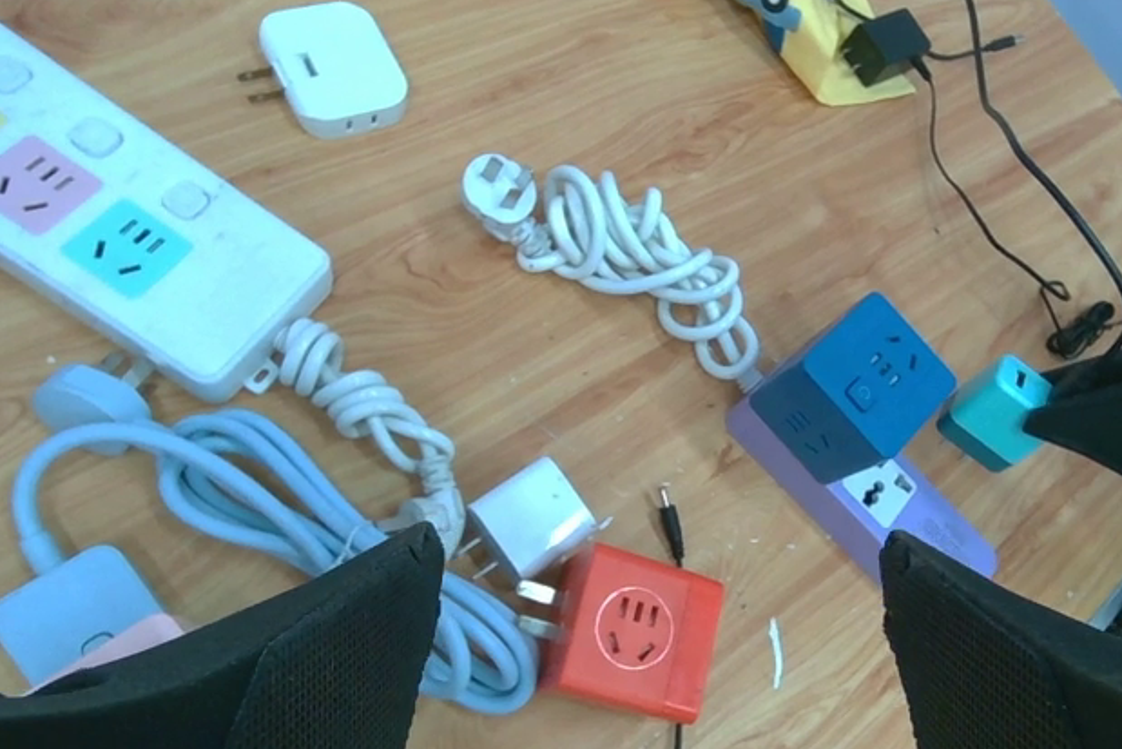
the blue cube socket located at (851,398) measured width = 80 mm
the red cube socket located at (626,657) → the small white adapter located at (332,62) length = 319 mm
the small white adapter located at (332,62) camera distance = 384 mm
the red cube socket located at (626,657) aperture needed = 62 mm
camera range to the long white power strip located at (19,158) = 307 mm
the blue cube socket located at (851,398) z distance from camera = 339 mm
